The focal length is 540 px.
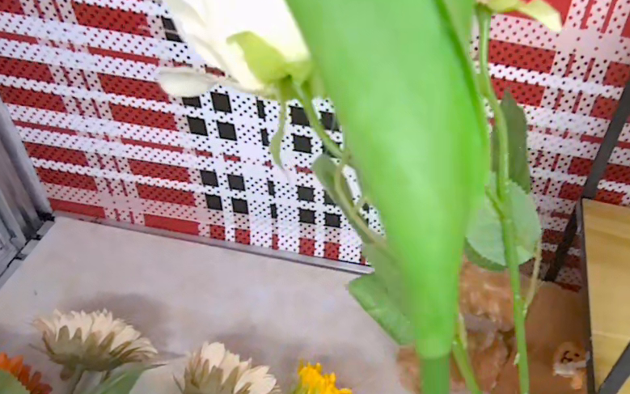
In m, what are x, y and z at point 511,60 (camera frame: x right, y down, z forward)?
(0.176, -0.113, 0.467)

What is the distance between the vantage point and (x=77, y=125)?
2.179 feet

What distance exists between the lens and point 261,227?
701 millimetres

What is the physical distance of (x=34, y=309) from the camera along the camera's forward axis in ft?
2.051

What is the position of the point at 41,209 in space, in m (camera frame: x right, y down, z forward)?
(-0.318, 0.019, 0.755)

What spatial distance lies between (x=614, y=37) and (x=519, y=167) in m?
0.271

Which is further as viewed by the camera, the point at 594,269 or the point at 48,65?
the point at 48,65

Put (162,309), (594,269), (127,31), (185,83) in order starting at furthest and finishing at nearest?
(162,309)
(127,31)
(594,269)
(185,83)

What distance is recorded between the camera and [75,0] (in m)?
0.557

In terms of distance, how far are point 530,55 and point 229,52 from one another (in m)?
0.329

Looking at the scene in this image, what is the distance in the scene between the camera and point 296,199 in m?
0.655

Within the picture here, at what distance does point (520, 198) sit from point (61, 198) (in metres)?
0.642

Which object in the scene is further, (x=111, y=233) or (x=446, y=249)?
(x=111, y=233)

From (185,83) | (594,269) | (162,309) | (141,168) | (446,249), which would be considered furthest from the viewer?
(141,168)

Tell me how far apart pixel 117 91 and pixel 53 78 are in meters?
0.062

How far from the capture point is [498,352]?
0.459 metres

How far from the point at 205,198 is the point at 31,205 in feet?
0.672

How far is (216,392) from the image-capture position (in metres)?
0.480

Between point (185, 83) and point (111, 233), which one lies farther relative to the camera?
point (111, 233)

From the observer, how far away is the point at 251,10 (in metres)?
0.212

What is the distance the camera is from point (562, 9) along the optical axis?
42.6 cm

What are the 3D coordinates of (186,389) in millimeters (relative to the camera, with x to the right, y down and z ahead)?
(-103, 156, 488)

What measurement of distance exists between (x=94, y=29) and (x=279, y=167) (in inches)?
8.02
